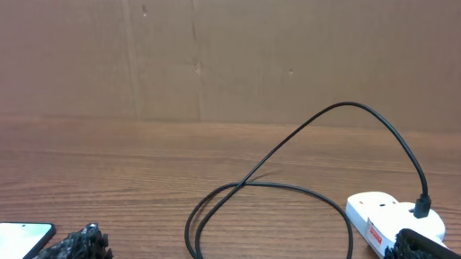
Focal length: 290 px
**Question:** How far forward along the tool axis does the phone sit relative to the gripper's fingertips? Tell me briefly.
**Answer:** About 17 centimetres, forward only.

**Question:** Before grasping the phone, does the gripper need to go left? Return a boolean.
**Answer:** true

